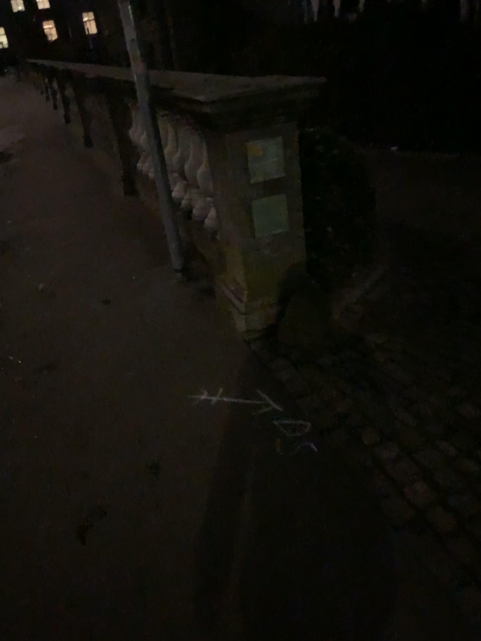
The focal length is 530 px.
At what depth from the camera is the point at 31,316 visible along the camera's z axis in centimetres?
310

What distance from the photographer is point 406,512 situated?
1.59 meters

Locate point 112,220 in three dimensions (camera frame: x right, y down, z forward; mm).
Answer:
(-1078, -841, 4472)

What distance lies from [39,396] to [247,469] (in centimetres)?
108

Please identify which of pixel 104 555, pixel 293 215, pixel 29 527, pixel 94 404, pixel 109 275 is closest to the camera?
pixel 104 555

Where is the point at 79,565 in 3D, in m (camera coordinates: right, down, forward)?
(-0.47, 0.71, 1.56)

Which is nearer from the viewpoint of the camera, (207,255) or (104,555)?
(104,555)

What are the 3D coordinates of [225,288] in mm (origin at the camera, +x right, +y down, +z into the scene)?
(-84, -178, 2957)

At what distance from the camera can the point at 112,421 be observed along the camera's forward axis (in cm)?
213

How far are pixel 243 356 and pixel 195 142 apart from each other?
175 cm

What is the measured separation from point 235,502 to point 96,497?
0.47m

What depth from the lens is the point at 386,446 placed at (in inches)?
72.2

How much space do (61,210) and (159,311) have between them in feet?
8.54

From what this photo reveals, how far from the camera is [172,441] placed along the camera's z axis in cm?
197

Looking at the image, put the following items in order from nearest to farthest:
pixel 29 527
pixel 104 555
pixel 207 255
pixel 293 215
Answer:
pixel 104 555
pixel 29 527
pixel 293 215
pixel 207 255

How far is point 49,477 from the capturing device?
191 centimetres

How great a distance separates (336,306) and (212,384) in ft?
3.30

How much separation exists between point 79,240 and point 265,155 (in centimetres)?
231

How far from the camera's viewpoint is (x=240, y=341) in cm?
250

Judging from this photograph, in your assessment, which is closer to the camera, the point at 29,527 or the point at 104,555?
the point at 104,555

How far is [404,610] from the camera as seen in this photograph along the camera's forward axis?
1329mm

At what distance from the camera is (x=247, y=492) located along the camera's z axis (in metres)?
1.72
